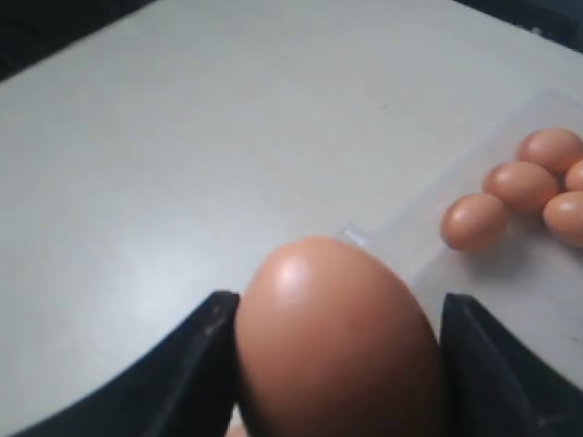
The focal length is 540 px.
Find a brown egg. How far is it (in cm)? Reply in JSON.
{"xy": [342, 381], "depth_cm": 9.4}
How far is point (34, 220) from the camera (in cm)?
52.6
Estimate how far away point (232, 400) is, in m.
0.108
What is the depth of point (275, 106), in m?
0.594
